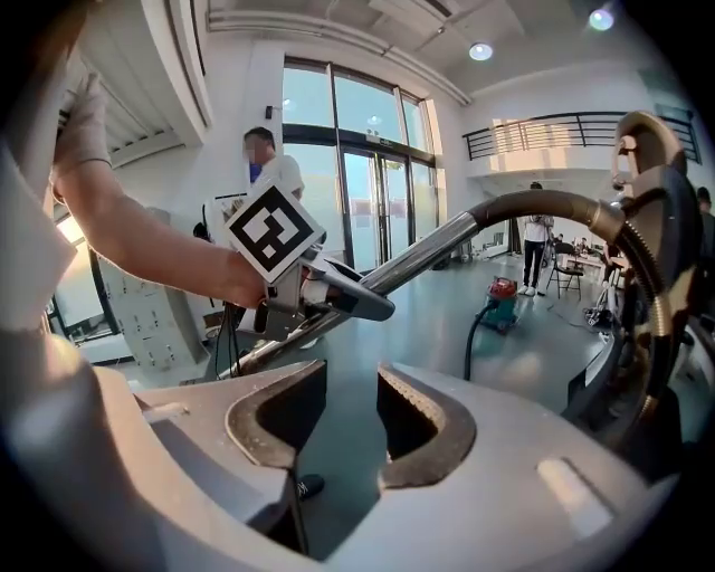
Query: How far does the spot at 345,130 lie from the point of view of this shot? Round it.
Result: 235 centimetres
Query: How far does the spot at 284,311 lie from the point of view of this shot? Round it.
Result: 15 centimetres
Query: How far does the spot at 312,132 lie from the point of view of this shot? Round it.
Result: 214 centimetres
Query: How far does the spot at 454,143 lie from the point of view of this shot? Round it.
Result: 331 centimetres
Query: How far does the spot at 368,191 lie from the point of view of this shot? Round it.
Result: 291 centimetres
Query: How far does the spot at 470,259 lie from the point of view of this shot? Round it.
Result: 413 centimetres
